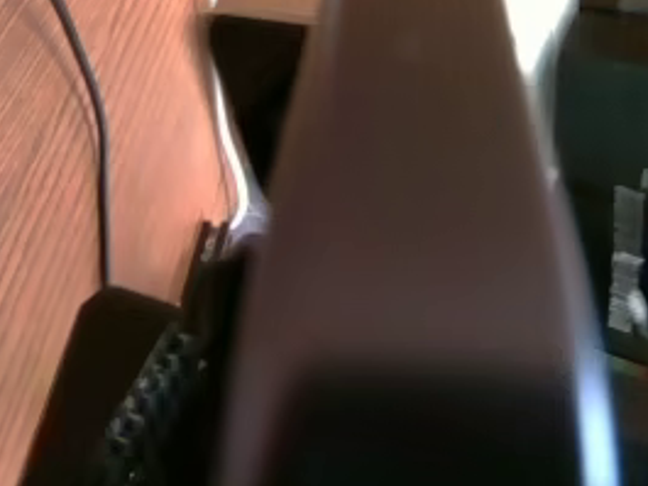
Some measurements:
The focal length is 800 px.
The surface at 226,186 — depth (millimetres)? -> 639 mm.
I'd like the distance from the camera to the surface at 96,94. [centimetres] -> 35.1 cm.
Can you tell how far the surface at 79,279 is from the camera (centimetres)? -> 36.0 cm.
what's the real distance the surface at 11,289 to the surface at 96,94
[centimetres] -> 10.1 cm.
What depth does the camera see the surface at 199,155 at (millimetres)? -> 556 mm.
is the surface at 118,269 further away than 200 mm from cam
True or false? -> True.
